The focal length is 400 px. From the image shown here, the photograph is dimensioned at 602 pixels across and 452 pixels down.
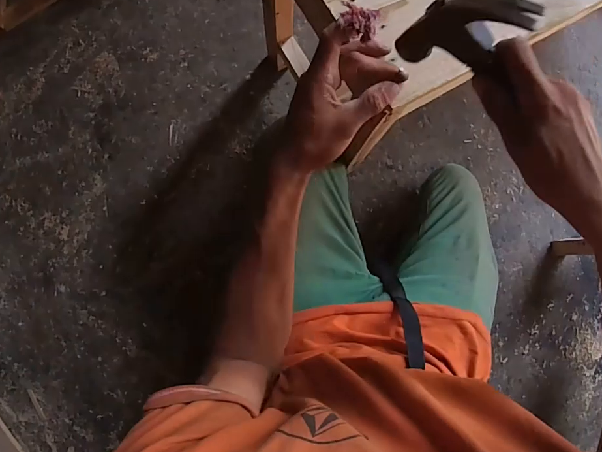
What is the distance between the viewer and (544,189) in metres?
0.241

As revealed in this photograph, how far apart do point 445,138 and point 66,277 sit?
35.49 inches

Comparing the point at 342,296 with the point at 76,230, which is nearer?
the point at 342,296

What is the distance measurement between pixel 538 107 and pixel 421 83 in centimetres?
15.3

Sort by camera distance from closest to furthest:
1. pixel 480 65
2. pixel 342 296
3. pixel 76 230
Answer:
1. pixel 480 65
2. pixel 342 296
3. pixel 76 230

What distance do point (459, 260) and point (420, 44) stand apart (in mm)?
388

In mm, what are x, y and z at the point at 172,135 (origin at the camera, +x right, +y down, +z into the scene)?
(-276, -188, 813)

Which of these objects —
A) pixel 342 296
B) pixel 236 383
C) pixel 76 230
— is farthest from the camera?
pixel 76 230

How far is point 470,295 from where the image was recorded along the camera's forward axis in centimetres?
53.7

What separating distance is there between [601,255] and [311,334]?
34.3 cm

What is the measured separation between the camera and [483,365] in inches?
20.26

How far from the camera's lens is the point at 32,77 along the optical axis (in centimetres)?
82.3

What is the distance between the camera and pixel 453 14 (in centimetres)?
22.5

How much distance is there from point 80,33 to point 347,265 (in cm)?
87.0

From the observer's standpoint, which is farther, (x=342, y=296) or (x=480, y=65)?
(x=342, y=296)

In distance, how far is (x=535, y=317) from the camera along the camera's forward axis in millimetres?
809

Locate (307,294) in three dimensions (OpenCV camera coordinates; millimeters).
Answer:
(9, 89, 519)

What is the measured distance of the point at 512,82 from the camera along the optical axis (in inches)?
9.05

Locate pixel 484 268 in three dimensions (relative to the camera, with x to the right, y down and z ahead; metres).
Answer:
(0.282, 0.074, 0.573)

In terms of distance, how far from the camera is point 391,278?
1.870ft

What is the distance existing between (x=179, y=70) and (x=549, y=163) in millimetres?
798

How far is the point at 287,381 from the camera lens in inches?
17.19
